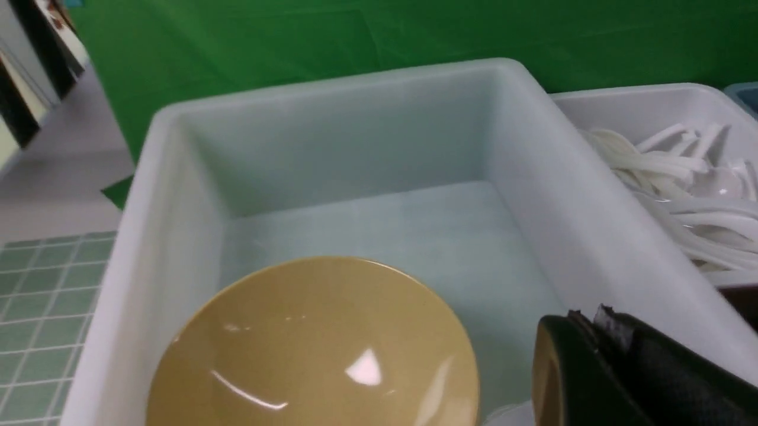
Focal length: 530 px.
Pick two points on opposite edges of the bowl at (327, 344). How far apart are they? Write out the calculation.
True size ≈ 21.2 cm
Edge pixels: (172, 341), (468, 341)
Size in pixels = 468 − 172 = 296 px
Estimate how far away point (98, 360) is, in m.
0.333
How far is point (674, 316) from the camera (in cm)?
34.5
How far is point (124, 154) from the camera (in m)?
0.796
